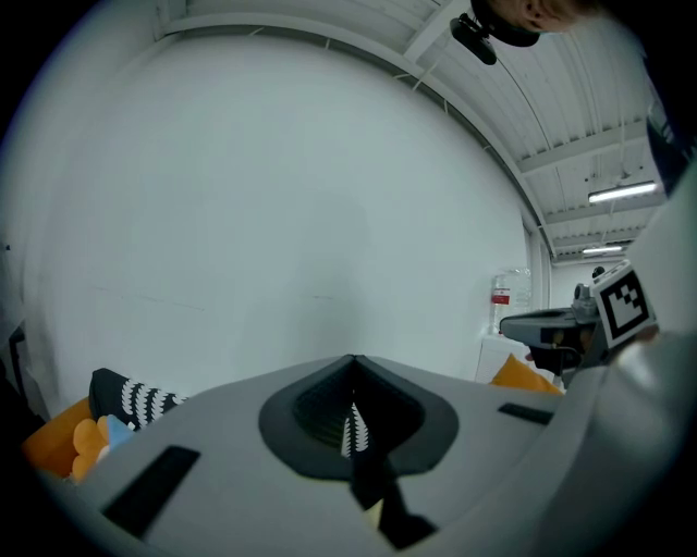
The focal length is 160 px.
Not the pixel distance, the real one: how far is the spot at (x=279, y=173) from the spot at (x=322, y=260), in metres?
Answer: about 0.335 m
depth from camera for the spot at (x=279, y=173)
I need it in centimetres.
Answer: about 47.0 cm
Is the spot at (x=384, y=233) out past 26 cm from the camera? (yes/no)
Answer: yes
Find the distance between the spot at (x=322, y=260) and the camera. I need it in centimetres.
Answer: about 50.8 cm
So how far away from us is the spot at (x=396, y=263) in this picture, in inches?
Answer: about 24.5 in
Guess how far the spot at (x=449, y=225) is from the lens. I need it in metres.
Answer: about 0.794 m
